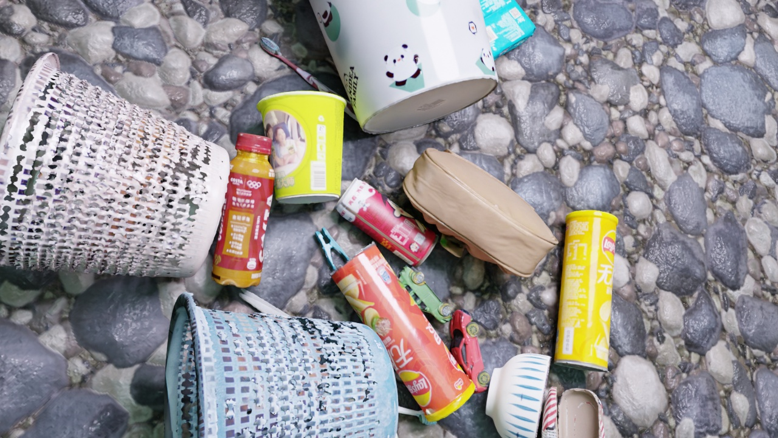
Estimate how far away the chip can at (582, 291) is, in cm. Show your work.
Edge pixels: (593, 210), (580, 368)
Actual size across the view ~ 21.8 cm
Size in pixels = sqrt((593 - 580)**2 + (368 - 210)**2) = 159 px
Focal length ~ 560 px
Depth = focal length * actual size / size in pixels = 560 * 21.8 / 159 = 76.8 cm
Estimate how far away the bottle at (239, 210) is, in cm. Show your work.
Edge pixels: (256, 135), (234, 286)
Actual size across the view ~ 17.9 cm
Size in pixels = sqrt((256 - 234)**2 + (286 - 135)**2) = 153 px
Depth = focal length * actual size / size in pixels = 560 * 17.9 / 153 = 65.5 cm
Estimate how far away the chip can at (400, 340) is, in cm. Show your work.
Edge pixels: (350, 260), (455, 411)
Actual size across the view ~ 22.5 cm
Size in pixels = sqrt((455 - 350)**2 + (411 - 260)**2) = 184 px
Depth = focal length * actual size / size in pixels = 560 * 22.5 / 184 = 68.5 cm
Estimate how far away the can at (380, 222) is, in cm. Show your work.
Edge pixels: (344, 192), (429, 255)
Actual size across the view ~ 13.7 cm
Size in pixels = sqrt((429 - 344)**2 + (255 - 192)**2) = 106 px
Depth = focal length * actual size / size in pixels = 560 * 13.7 / 106 = 72.4 cm
